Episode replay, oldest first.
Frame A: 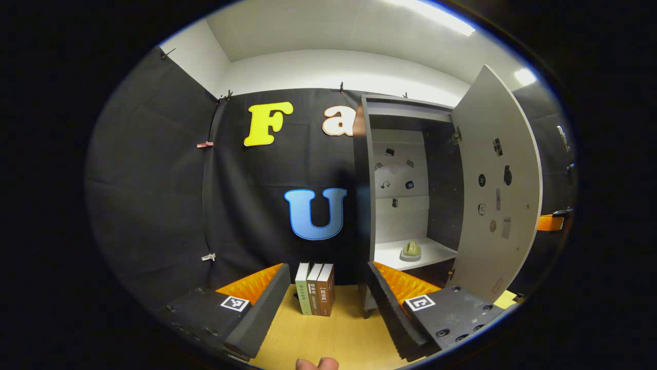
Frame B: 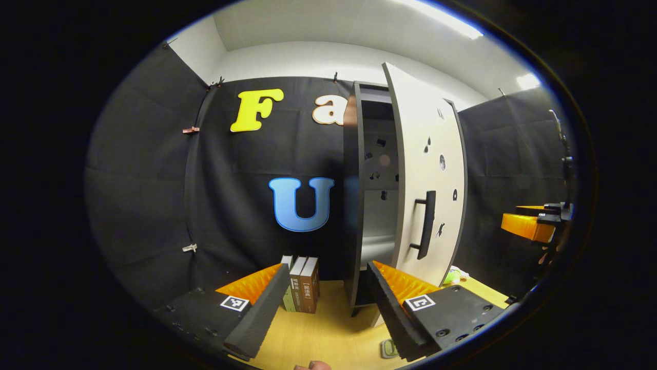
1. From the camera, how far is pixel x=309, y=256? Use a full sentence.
From the viewpoint of this photo, pixel x=309, y=256 is 31.8 inches away.
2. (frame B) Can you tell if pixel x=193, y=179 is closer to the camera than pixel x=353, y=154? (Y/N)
N
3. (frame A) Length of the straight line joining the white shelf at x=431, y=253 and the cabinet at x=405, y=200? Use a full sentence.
Measured in 3D, the distance from the white shelf at x=431, y=253 to the cabinet at x=405, y=200 is 12.5 inches.
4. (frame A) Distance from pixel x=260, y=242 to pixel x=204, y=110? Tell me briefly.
The distance separating pixel x=204, y=110 and pixel x=260, y=242 is roughly 35.9 inches.
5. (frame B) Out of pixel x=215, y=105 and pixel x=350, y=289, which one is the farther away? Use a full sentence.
In terms of distance to the camera, between pixel x=215, y=105 and pixel x=350, y=289 the larger belongs to pixel x=215, y=105.
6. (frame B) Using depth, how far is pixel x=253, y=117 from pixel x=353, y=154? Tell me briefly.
Pixel x=253, y=117 and pixel x=353, y=154 sit about 24.7 inches from each other.
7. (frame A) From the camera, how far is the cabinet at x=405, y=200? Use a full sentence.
The cabinet at x=405, y=200 lies at roughly 28.9 inches from the camera.
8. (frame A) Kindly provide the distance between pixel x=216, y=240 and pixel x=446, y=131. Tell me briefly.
distance from pixel x=216, y=240 to pixel x=446, y=131 is roughly 50.2 inches
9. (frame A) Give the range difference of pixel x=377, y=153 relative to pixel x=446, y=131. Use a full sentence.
The depth of pixel x=377, y=153 minus the depth of pixel x=446, y=131 comes out to 9.3 inches.
